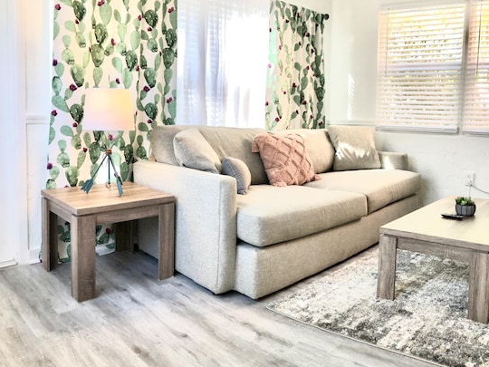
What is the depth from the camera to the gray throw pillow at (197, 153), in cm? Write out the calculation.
Edge pixels: (185, 128), (219, 173)
Physical span across the view: about 35.5 cm
Span in the image = sqrt((219 - 185)^2 + (173 - 128)^2) = 56 px
Focal length: about 450 px
Distance = focal length * physical span / span in the image = 450 * 35.5 / 56 = 285.3 cm
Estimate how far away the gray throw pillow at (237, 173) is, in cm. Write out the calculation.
Edge pixels: (223, 157), (248, 189)
Physical span across the view: about 26.1 cm
Span in the image = sqrt((248 - 223)^2 + (189 - 157)^2) = 41 px
Distance = focal length * physical span / span in the image = 450 * 26.1 / 41 = 286.5 cm
